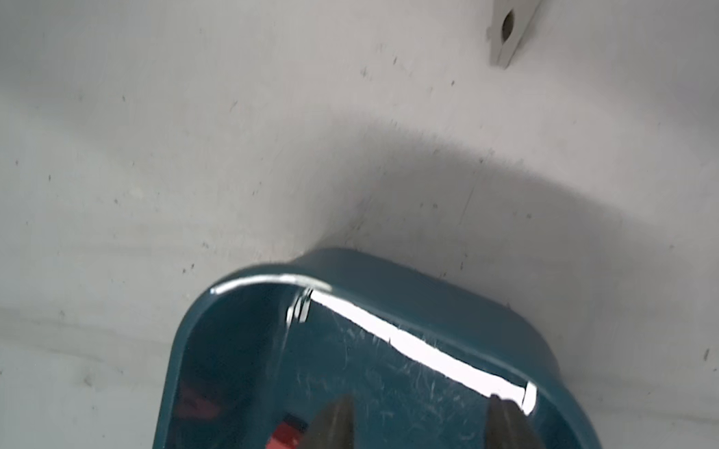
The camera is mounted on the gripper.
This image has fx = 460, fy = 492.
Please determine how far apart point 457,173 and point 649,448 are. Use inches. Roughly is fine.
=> approx. 6 in
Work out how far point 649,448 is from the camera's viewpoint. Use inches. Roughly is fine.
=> approx. 8 in
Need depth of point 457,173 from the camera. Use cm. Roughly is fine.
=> approx. 20 cm
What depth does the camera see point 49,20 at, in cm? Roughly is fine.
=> approx. 26 cm
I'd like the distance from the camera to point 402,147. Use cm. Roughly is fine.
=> approx. 21 cm
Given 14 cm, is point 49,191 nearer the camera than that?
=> no
